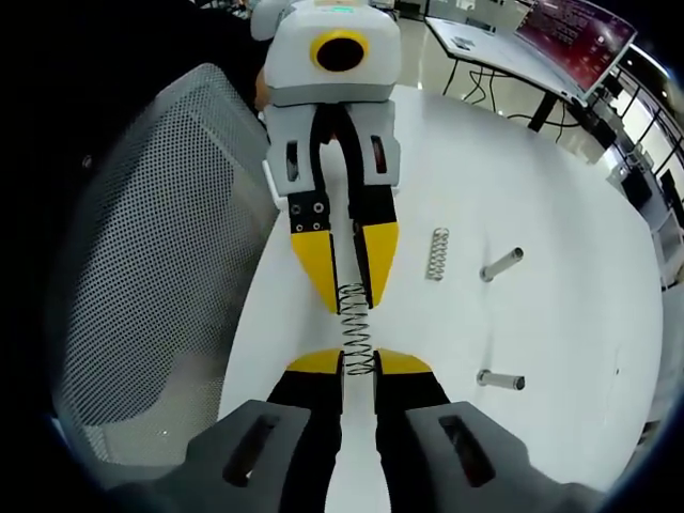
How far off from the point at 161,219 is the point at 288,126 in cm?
13.4

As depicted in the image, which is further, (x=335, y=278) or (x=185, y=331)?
(x=185, y=331)

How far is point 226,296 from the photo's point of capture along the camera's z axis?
0.727 feet

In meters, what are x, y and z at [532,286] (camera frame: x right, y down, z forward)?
(0.209, 0.042, 0.195)

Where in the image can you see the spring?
(355,326)

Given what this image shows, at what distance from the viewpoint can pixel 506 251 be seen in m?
0.213

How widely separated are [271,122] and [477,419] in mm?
165

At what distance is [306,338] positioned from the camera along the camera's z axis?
0.599 ft

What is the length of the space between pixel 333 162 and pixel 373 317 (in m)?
0.185

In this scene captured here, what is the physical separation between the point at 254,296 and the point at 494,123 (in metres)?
0.482

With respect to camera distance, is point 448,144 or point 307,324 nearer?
point 307,324

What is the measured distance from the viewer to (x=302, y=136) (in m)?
0.116

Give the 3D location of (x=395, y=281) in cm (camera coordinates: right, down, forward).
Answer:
(4.1, 2.8, 20.3)

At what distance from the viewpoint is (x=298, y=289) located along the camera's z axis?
0.201 m

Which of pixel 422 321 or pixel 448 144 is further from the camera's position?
pixel 448 144

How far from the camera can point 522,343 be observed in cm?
17.1

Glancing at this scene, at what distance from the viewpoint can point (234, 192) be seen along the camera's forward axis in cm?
21.6

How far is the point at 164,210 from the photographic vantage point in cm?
14.1
